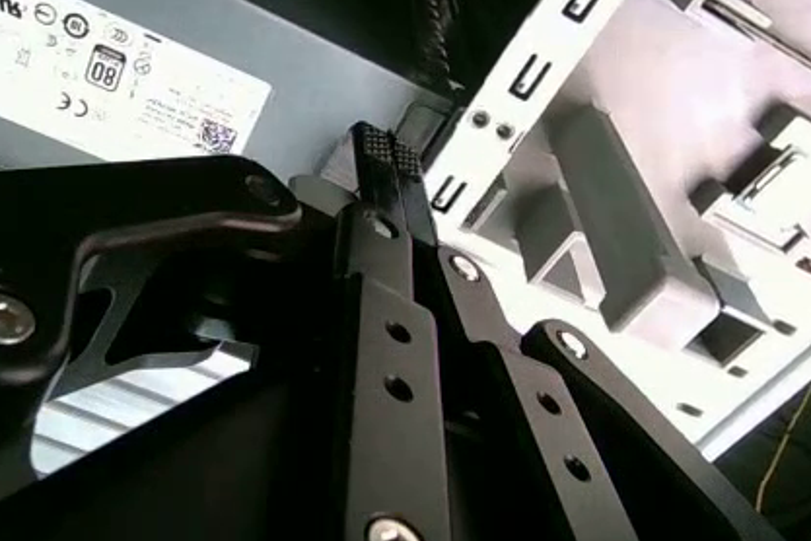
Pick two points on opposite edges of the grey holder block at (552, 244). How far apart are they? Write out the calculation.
Physical size ≈ 5.4 cm
Edges: (535, 197), (571, 296)
Apparent size = √((571 − 535)² + (296 − 197)²) = 105 px
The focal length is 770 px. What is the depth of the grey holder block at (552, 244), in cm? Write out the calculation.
Depth = focal length × physical size ÷ apparent size = 770 × 5.4 ÷ 105 = 39.6 cm
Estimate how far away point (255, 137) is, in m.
0.21
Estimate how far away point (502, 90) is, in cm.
18.6
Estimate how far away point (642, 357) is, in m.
0.46
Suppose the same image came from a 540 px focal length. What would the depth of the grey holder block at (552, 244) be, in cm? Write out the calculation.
Depth = focal length × physical size ÷ apparent size = 540 × 5.4 ÷ 105 = 27.8 cm
